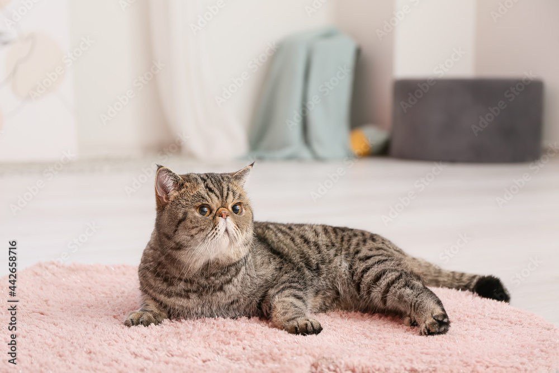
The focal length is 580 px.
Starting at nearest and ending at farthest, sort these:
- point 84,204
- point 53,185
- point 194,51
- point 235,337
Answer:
point 235,337 < point 84,204 < point 53,185 < point 194,51

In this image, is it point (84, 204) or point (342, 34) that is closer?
point (84, 204)

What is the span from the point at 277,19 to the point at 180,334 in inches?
165

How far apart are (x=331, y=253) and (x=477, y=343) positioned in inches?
16.2

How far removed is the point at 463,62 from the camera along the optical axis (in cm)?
498

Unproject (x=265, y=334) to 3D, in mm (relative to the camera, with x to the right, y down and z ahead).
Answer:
(-30, 307, 1207)

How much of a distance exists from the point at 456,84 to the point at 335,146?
3.40ft

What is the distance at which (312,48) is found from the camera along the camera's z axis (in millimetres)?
4707

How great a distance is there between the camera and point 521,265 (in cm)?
180

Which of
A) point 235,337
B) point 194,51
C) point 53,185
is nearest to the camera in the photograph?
point 235,337

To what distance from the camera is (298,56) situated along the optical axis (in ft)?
15.3

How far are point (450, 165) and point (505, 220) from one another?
1858mm

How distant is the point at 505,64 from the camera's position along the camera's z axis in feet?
15.2

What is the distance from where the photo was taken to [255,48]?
495 centimetres

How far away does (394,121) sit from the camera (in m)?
4.68

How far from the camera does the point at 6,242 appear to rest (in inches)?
81.1

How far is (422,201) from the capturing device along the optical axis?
2902 mm

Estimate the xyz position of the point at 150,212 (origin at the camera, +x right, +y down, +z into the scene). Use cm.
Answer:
(-58, 12, 260)

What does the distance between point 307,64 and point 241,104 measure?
667 millimetres

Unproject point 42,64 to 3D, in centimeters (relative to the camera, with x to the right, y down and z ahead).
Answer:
(-160, -82, 390)

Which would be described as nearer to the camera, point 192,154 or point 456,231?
point 456,231

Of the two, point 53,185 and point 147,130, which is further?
point 147,130

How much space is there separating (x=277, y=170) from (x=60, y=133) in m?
1.53
